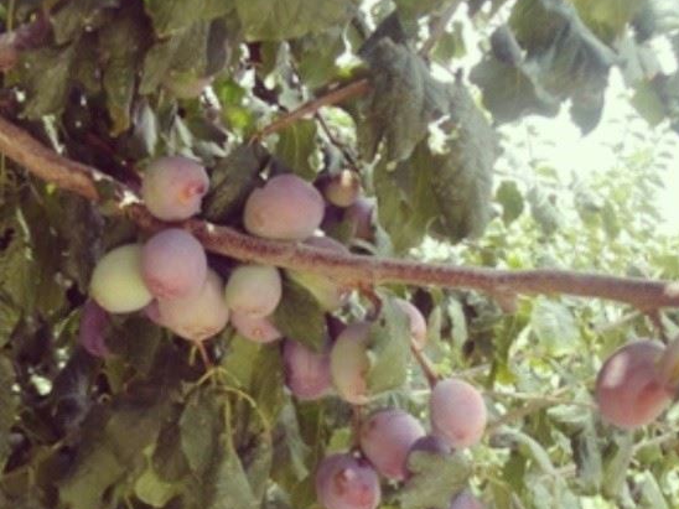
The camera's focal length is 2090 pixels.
**Camera distance of the ripe purple plum at pixel [632, 385]?
[A] 90.1cm [B] 44.6cm**
[A]

**What is the distance between the camera and the spot at pixel [162, 198]?
[A] 211.9cm [B] 99.6cm [C] 450.8cm**
[B]

**Is the spot at pixel [208, 436] less than 200cm away from where the picture was taken?
[A] Yes [B] No**
[A]

**the depth at the spot at pixel [371, 271]?
[A] 51.1cm [B] 94.5cm**
[B]

